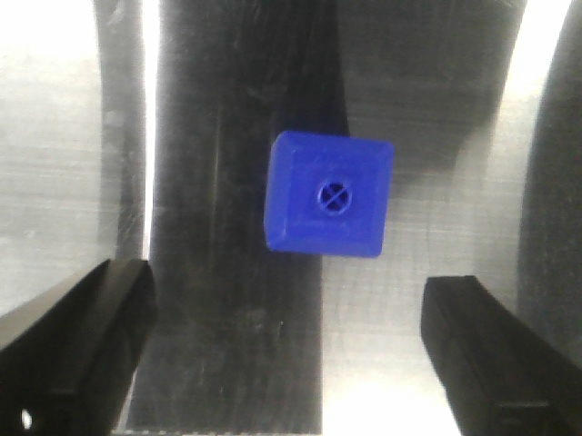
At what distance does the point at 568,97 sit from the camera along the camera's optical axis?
0.24 metres

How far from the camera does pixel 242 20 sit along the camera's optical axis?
0.743 ft

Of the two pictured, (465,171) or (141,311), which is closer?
(141,311)

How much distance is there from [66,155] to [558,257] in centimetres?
26.0

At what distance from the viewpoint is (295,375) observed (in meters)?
0.23

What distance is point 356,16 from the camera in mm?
229

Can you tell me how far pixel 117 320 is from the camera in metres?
0.09

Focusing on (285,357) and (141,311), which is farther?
(285,357)

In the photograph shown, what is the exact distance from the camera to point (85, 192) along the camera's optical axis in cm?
22.4

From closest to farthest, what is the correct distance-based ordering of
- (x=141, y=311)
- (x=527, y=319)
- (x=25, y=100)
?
1. (x=141, y=311)
2. (x=25, y=100)
3. (x=527, y=319)

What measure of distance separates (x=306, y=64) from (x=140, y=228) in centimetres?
11.8

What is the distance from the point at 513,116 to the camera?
23.8cm

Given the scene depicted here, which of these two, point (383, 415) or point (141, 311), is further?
point (383, 415)

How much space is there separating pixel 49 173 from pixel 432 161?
193 mm

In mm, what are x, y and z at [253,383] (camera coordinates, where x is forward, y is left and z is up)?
(233, 13, -96)

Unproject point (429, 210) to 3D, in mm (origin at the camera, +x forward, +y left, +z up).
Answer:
(237, -79, -7)

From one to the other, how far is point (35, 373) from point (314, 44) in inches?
7.77

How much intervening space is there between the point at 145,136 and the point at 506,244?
19.5 centimetres

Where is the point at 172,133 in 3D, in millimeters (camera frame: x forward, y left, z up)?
(226, 53, 32)

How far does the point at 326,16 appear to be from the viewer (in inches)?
8.98

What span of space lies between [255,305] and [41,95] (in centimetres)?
14.8

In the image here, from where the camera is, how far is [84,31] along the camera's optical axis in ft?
0.73

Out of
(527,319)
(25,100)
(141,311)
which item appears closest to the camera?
(141,311)
